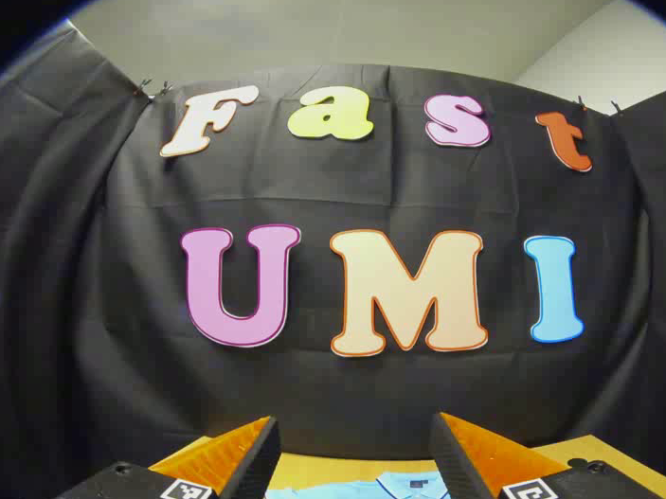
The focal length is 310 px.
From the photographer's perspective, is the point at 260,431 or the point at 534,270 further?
the point at 534,270

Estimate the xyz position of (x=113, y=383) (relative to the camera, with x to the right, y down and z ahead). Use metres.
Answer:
(-0.642, 0.393, 0.609)

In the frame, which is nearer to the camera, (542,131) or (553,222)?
(553,222)

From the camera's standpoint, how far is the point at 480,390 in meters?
0.530

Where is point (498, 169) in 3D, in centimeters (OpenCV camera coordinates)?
(43.3, -26.1, 70.1)

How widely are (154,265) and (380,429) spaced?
72.8 centimetres

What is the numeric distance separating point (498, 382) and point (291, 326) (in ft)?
1.573

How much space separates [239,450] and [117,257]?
889mm

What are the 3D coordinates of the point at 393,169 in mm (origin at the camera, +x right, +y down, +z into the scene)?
(150, -236, 746)

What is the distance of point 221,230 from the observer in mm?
709

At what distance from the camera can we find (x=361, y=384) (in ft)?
1.865

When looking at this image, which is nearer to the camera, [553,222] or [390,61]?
[553,222]

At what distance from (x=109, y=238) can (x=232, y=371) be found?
2.030ft

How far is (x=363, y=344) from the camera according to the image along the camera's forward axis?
585mm

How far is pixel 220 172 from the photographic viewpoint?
81.4 centimetres

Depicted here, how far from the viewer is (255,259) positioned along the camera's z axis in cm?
68.2

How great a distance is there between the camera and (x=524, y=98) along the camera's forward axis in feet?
2.614

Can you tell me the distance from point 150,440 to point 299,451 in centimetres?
45.5

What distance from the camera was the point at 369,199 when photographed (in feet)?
2.340

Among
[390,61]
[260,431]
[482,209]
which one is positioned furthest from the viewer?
[390,61]

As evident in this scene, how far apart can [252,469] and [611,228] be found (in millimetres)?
964

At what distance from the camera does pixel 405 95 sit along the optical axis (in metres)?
0.861

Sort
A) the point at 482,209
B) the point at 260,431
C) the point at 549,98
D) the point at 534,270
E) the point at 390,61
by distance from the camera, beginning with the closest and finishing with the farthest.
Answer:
the point at 260,431, the point at 534,270, the point at 482,209, the point at 549,98, the point at 390,61
